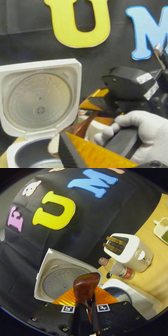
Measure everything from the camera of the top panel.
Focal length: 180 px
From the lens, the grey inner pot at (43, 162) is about 21.5 in away.
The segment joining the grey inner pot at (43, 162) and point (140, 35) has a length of 32.8 in.
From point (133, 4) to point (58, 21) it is 18.0 in.
